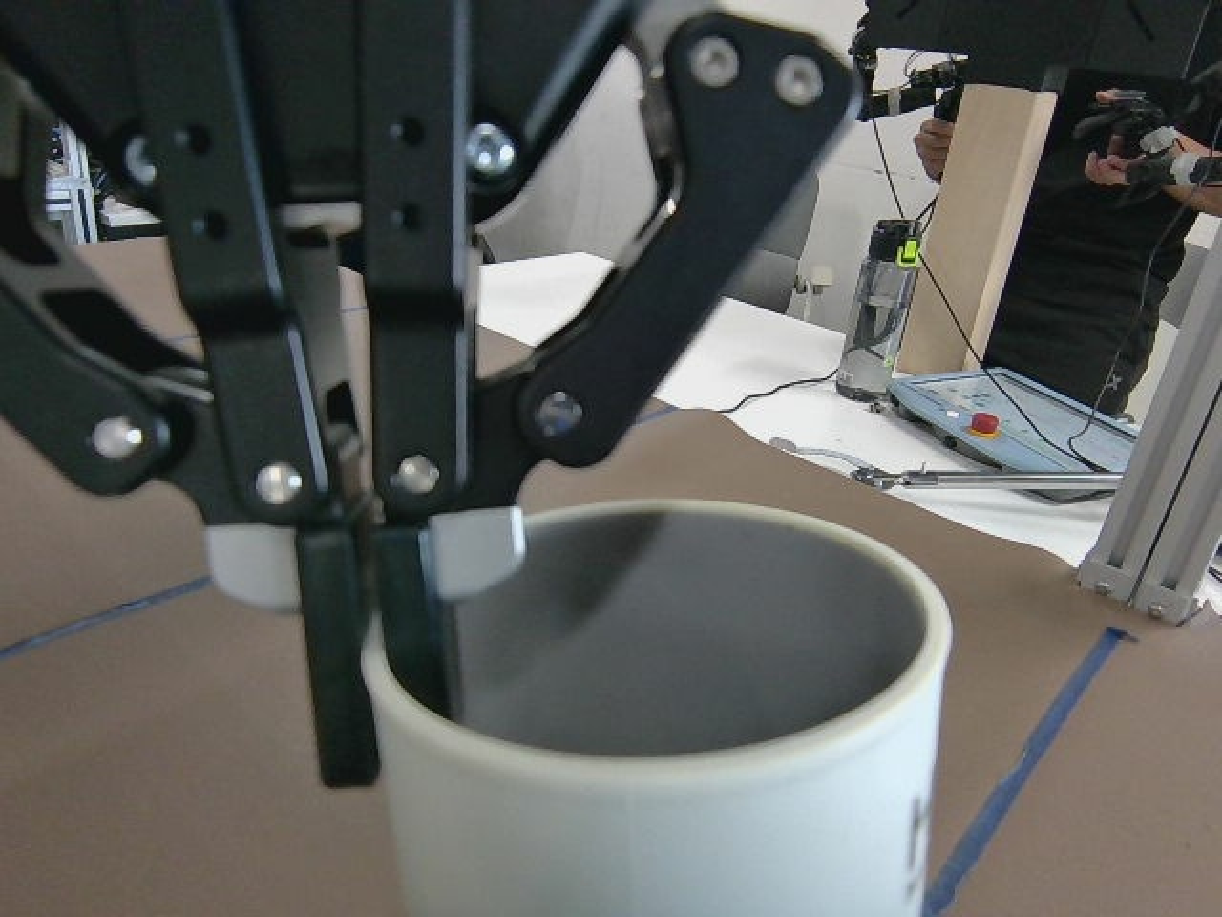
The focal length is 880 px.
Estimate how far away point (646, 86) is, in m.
0.110
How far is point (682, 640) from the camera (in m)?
0.170
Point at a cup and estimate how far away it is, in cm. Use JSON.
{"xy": [667, 805], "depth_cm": 9.6}
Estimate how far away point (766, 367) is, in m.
1.271
